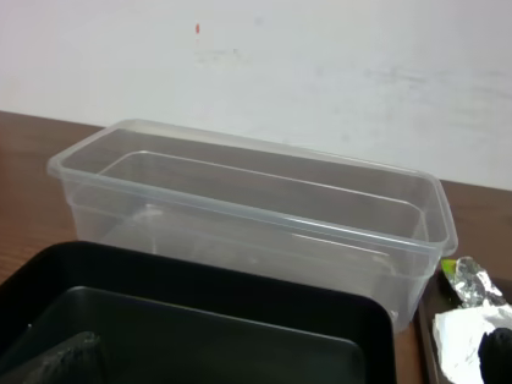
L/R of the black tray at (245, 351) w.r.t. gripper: Left
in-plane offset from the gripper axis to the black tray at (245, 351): 4 cm left, 15 cm down
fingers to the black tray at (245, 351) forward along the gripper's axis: 15 cm
